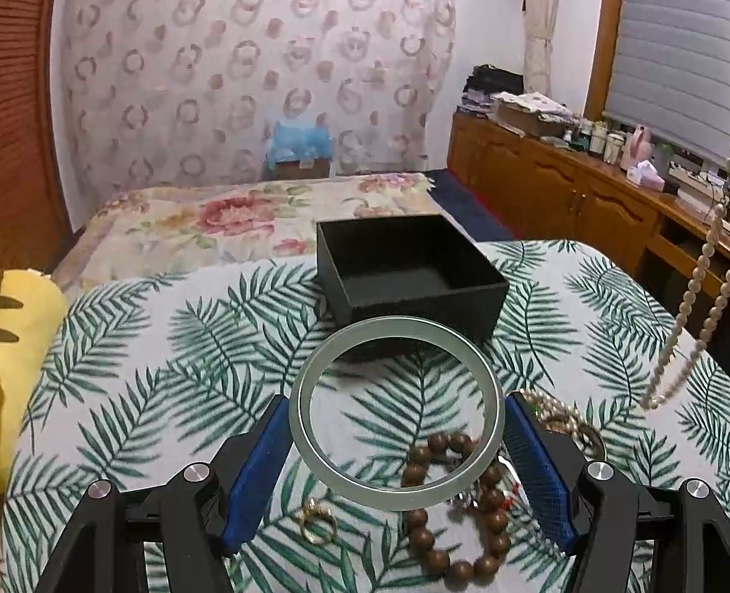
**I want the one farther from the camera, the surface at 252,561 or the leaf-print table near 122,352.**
leaf-print table near 122,352

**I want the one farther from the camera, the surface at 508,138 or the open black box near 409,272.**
surface at 508,138

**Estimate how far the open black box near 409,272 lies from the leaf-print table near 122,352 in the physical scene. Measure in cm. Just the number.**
28.5

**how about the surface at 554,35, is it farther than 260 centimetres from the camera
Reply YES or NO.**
NO.

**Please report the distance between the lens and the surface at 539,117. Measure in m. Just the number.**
1.445

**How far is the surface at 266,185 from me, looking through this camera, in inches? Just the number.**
51.9

